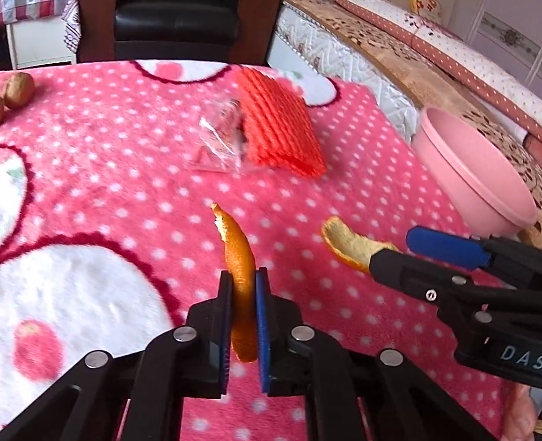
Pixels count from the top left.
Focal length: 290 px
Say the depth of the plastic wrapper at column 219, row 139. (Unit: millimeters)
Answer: 188 mm
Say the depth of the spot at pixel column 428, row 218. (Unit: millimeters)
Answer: 230 mm
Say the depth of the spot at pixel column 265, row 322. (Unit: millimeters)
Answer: 88 mm
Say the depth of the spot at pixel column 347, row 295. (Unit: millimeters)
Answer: 166 mm
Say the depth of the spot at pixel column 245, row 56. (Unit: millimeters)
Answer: 1213 mm
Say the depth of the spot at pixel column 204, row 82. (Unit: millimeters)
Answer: 264 mm
